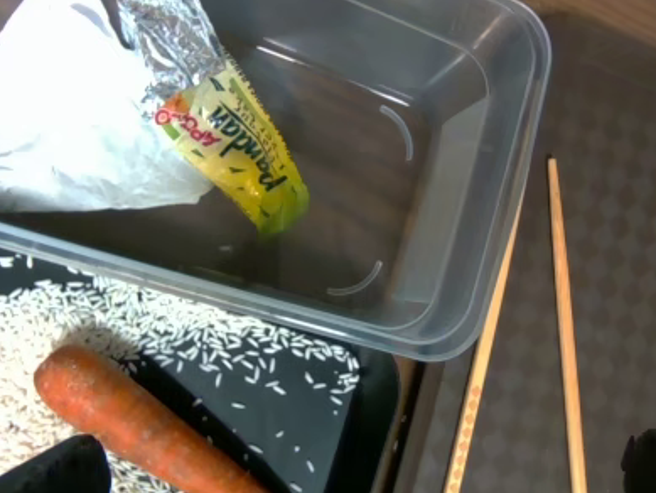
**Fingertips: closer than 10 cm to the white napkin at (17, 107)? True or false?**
False

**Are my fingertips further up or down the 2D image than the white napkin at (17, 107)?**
Down

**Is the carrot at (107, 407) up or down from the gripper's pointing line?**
Down

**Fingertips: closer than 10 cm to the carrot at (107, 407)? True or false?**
False

